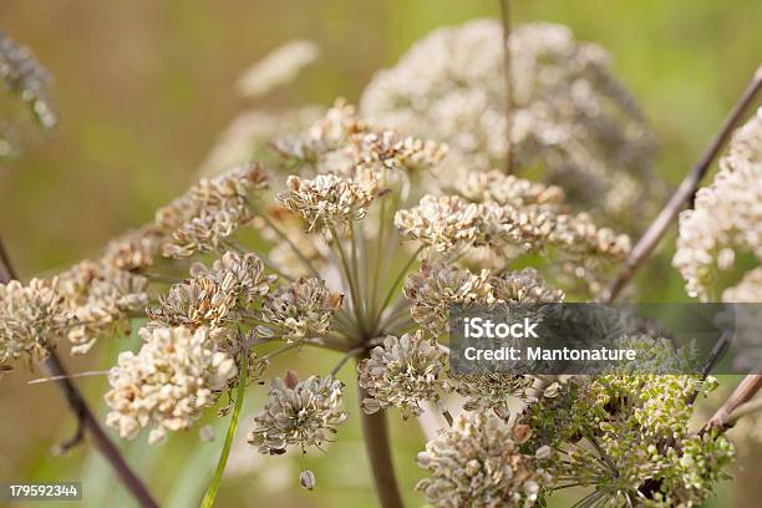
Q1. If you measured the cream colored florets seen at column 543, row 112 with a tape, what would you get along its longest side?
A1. 11.9 cm

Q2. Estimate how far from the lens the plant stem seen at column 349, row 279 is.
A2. 33.4 cm

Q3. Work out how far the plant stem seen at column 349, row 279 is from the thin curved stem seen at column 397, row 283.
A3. 1.4 cm

